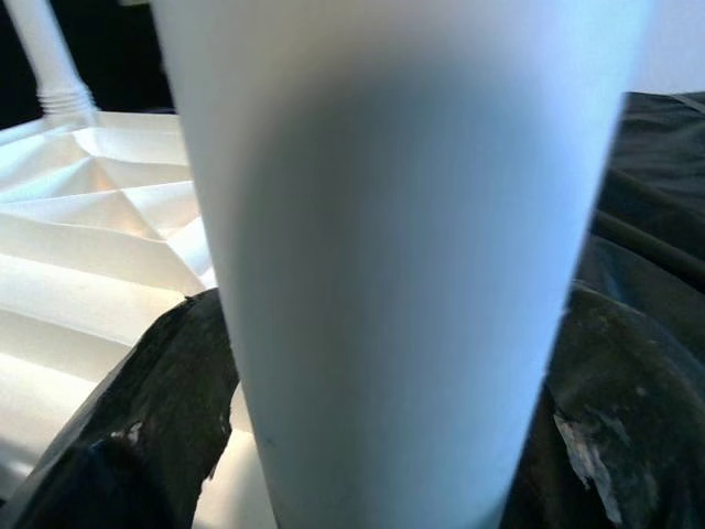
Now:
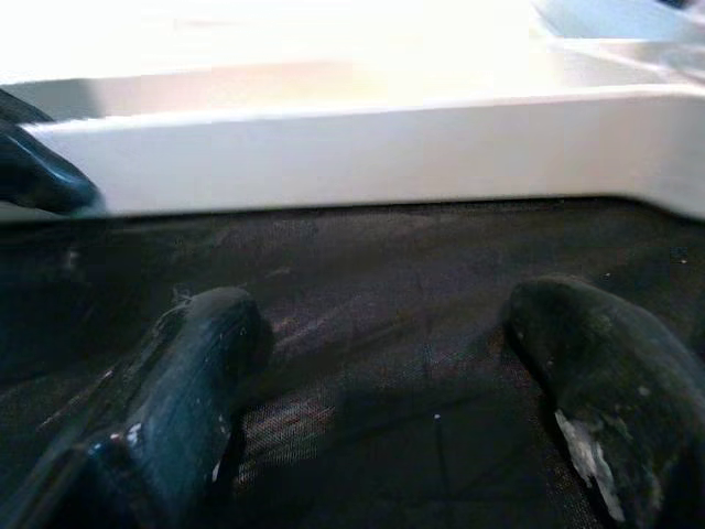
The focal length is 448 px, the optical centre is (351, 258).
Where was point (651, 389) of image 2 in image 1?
on the gripper
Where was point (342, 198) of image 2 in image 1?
out of view
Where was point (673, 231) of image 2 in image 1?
out of view
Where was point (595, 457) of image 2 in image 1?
on the gripper
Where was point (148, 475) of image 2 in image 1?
on the gripper
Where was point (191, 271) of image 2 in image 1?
out of view
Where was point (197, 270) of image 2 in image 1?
out of view
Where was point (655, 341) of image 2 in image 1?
on the gripper
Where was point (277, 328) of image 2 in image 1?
out of view
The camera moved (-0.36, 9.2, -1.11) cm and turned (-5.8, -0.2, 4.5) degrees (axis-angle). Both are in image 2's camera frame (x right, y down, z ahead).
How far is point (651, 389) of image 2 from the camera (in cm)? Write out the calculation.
Same point in image 1: it moves with the camera, so can't triangulate
Estimated depth ≈ 6.0 cm
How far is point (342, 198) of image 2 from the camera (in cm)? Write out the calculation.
Same point in image 1: out of view, so can't triangulate
Estimated depth ≈ 12.9 cm
